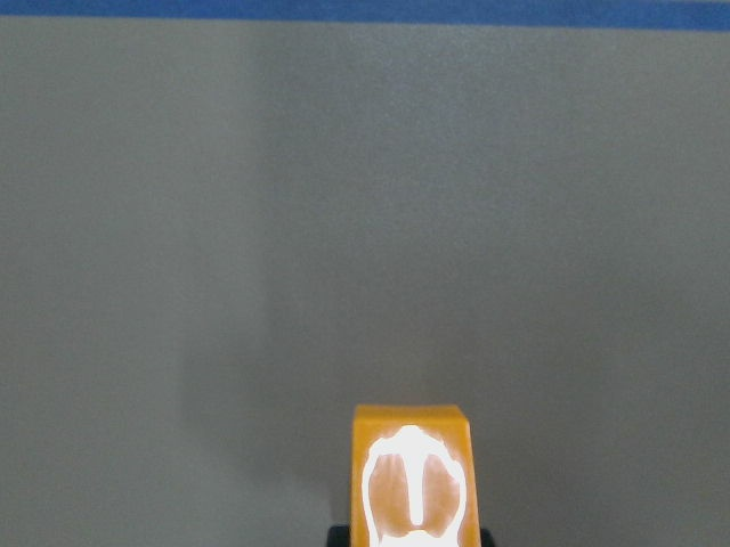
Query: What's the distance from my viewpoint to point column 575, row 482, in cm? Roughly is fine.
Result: 17 cm
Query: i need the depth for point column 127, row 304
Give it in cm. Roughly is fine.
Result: 18 cm
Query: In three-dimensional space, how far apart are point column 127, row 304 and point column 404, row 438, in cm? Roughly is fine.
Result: 11 cm
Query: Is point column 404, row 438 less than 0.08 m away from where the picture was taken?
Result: no
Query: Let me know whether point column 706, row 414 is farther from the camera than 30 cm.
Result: no
